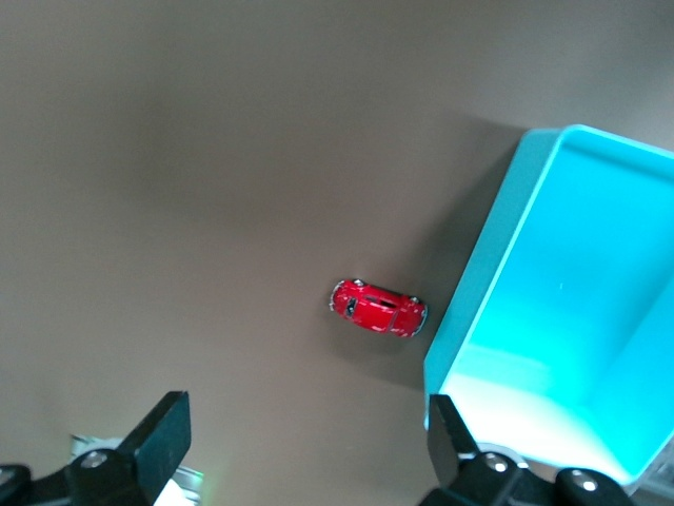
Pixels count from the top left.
what is distance of the point at (121,347) to the camera
In inches, please. Digits only.
20.6
Is the point at (416,133) in front of the point at (379,422), as seen from the camera? (Y/N)
Y
Which of the point at (365,436) and the point at (2,209) is at the front, depth-wise?
point at (2,209)
The point at (401,381) from the point at (121,347), distance? In inches, please. Digits only.
14.3
Could you estimate how far the point at (401,381) is from the camera? In inches, please. Digits only.
20.5
How far is the point at (342,263) from me, looking through this camera? In inches, please. Digits only.
18.4
